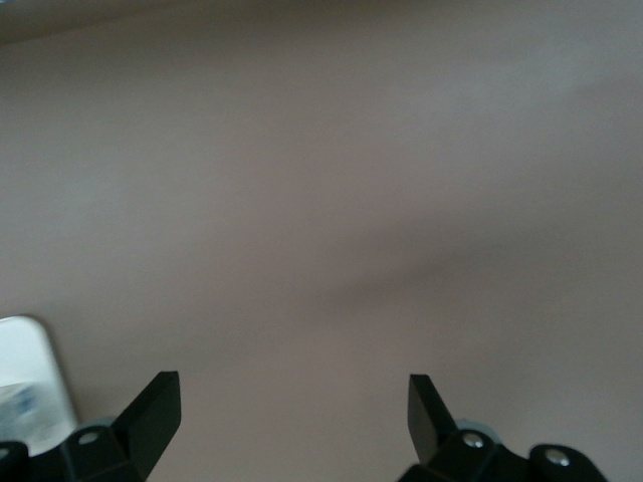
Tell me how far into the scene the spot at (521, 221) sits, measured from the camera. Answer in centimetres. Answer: 61
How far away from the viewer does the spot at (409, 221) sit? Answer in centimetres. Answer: 58
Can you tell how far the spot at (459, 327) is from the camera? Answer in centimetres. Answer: 61
